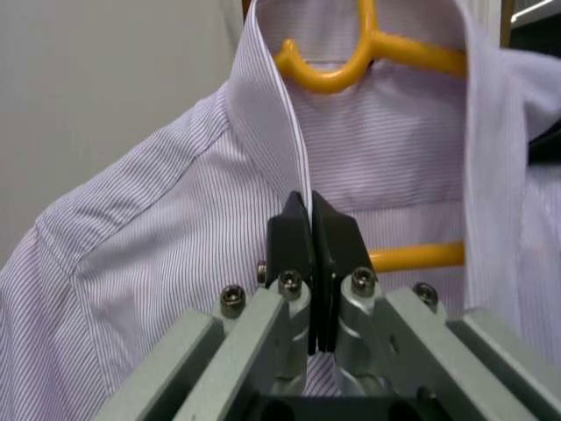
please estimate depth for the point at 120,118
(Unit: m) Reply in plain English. The z-distance from the camera to the point at 120,118 is 0.522 metres.
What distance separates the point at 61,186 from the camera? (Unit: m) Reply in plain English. From the viewpoint of this photo, the point at 61,186 is 0.464 metres away.
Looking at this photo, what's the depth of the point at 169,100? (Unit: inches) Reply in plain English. The z-distance from the camera to the point at 169,100 is 23.6 inches.
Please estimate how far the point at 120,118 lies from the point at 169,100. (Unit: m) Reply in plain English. The point at 120,118 and the point at 169,100 sit about 0.110 metres from each other.
